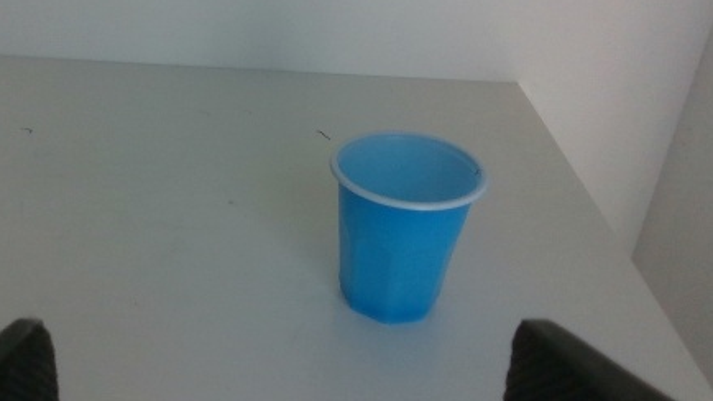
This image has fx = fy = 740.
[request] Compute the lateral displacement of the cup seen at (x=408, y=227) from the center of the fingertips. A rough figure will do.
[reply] My estimate is 6 centimetres right.
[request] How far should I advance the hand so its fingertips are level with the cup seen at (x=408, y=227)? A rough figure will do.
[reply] 20 centimetres more.
